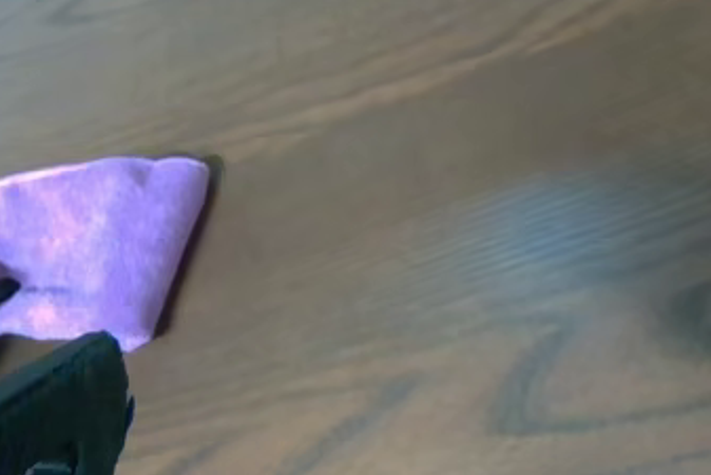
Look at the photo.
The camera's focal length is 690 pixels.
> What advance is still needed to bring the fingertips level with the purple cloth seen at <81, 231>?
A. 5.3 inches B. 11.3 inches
B
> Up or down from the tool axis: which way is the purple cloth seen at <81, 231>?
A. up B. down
B
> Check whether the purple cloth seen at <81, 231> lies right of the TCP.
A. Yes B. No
B
